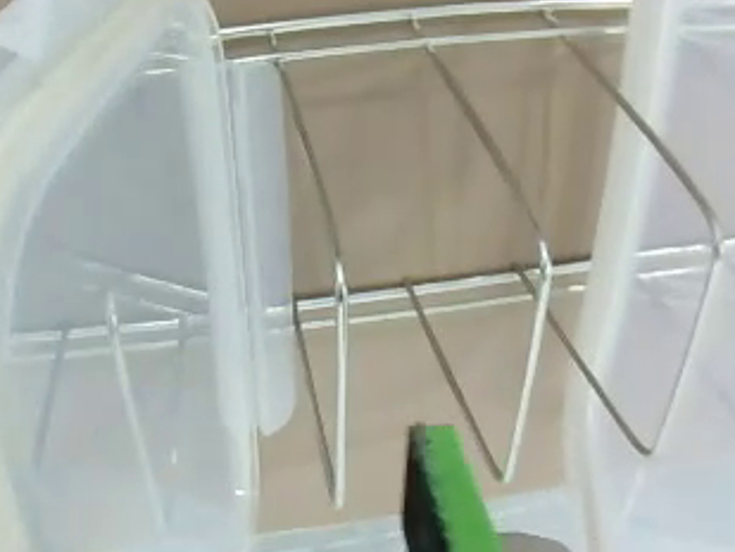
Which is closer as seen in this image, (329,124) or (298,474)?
(329,124)

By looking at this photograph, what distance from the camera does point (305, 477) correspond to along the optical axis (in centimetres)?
31.5

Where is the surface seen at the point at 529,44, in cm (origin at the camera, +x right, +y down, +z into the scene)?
(4.6, -6.4, 23.4)

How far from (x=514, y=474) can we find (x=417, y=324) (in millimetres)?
92

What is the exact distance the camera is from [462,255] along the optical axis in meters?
0.27

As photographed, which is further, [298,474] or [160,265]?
[298,474]

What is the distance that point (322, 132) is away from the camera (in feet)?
0.78

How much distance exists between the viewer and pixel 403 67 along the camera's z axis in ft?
0.76

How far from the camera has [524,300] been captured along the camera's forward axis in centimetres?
28.5

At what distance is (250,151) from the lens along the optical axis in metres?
0.24

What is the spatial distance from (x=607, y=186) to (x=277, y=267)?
0.11m

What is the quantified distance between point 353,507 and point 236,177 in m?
0.15

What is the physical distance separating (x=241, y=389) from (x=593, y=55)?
0.15 meters

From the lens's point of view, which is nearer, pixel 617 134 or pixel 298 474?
pixel 617 134

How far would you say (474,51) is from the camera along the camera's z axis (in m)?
0.23

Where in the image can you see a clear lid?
(84, 343)

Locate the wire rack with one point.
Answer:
[424,153]

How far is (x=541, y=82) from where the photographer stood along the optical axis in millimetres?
241

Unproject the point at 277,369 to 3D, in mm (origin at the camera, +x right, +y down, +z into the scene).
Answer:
(-29, 31, 281)
